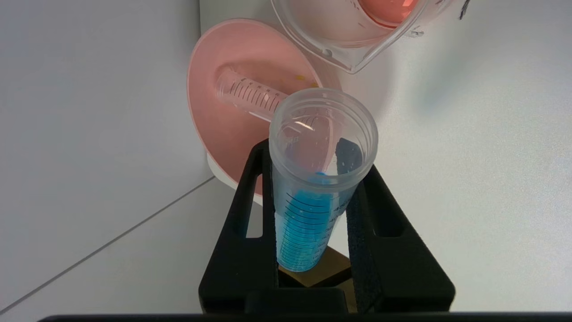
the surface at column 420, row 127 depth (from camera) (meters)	0.239
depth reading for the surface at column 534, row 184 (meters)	0.208
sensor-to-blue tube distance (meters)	0.089
